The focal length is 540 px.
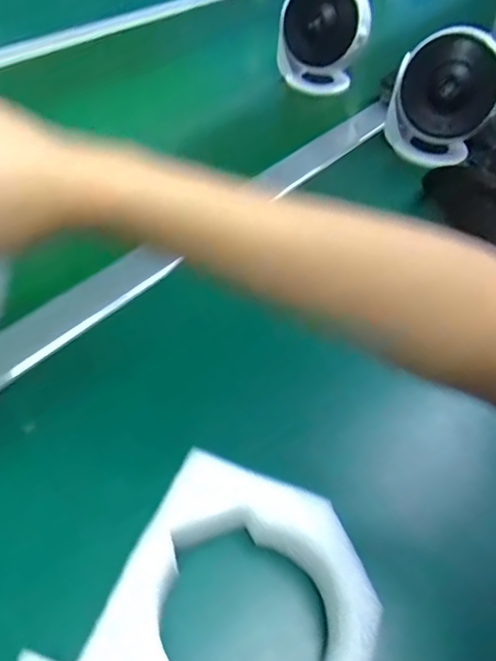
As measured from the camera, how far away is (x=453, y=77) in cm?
54.4

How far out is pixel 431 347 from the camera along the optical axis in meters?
0.227

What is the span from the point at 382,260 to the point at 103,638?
0.204 meters

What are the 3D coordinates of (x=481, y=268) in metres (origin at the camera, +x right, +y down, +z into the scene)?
(0.091, -0.024, 0.209)

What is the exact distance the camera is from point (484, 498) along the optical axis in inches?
14.08

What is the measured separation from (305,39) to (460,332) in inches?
23.13

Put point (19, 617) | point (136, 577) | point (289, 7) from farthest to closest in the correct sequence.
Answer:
point (289, 7) > point (19, 617) > point (136, 577)

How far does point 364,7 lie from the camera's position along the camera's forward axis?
0.639 metres

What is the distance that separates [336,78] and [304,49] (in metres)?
0.066

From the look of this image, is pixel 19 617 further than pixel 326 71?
No

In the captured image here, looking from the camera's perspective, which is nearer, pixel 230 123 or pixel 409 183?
pixel 409 183

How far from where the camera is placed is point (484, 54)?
1.732ft

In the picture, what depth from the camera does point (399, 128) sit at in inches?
23.63

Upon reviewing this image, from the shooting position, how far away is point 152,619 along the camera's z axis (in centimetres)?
24.2

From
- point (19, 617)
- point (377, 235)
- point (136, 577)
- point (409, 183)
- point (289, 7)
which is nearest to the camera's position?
point (377, 235)

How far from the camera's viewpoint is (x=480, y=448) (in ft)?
1.122

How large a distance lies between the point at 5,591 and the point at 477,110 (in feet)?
1.931

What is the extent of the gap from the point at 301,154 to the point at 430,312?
55.3cm

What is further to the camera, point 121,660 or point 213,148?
point 213,148

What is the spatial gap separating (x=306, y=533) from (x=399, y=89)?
0.490 m

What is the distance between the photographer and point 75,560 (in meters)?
0.343

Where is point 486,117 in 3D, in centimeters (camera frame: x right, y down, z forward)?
(24.5, -21.9, 55.6)

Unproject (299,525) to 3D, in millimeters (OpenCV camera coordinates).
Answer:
(26, 100, 269)
